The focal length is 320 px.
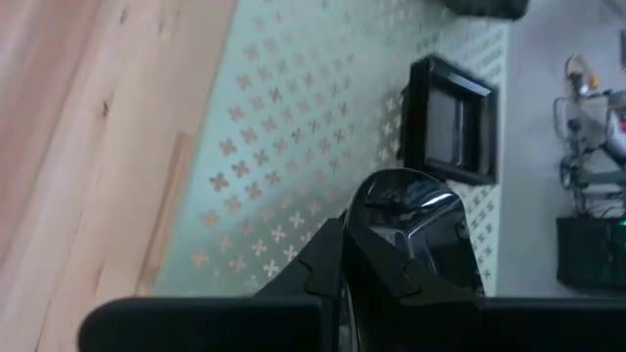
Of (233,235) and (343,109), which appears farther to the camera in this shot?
(343,109)

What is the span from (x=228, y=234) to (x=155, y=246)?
137 millimetres

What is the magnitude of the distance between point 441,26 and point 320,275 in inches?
8.81

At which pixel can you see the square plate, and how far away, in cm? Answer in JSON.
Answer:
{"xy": [450, 132], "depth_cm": 17.9}

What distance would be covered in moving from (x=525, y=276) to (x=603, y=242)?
21.80 inches

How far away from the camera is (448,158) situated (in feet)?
0.581

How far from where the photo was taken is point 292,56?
16.3cm

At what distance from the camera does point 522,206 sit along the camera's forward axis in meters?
1.896

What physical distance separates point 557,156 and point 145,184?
263.8cm

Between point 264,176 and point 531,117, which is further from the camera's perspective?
point 531,117

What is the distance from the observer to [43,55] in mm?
220

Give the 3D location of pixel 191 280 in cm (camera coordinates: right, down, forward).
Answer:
(-5.0, 4.1, 12.8)

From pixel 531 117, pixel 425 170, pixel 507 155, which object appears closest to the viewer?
pixel 425 170

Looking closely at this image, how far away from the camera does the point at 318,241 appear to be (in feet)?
0.280

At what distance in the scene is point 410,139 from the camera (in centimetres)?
17.2

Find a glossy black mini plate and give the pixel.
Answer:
(416, 211)

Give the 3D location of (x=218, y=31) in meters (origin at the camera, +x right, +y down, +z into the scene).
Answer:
(-0.086, -0.134, 0.285)

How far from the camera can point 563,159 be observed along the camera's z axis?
2204mm

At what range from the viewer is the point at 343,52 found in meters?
0.179
